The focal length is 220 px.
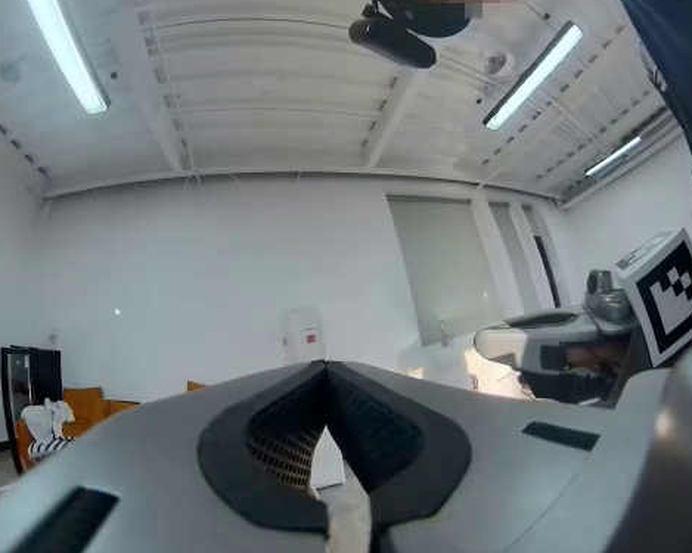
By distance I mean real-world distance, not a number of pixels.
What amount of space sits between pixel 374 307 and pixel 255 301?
1.114 m

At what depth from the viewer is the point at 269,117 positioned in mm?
1643

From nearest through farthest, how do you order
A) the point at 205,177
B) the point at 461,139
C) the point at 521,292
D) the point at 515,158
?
the point at 205,177 < the point at 461,139 < the point at 515,158 < the point at 521,292

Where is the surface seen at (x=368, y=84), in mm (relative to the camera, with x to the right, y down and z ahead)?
(228, -1621, 1513)

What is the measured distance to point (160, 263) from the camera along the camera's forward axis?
1.667 m

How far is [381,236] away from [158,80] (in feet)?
8.248

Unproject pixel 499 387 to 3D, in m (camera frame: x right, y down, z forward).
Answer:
(1.529, 1.109, 1.918)

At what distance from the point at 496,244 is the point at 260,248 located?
328.9 cm

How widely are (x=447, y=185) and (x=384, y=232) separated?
1445 millimetres

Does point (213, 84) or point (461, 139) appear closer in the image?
point (213, 84)

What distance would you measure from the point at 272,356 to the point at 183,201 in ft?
5.868

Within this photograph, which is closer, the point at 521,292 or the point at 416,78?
the point at 416,78

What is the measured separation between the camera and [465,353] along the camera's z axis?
7.318 ft

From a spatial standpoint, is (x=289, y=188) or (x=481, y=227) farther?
(x=481, y=227)

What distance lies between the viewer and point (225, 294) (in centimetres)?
180.3

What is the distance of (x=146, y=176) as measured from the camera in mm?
1611

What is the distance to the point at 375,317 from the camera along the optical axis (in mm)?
2160

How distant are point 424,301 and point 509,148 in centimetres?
254.5

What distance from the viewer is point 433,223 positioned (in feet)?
9.607

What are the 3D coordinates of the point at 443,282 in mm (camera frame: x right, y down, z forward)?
(1227, 85, 2732)

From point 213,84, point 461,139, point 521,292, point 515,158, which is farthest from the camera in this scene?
point 521,292

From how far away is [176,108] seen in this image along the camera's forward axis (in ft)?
4.074

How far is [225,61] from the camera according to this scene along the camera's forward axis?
1.032m
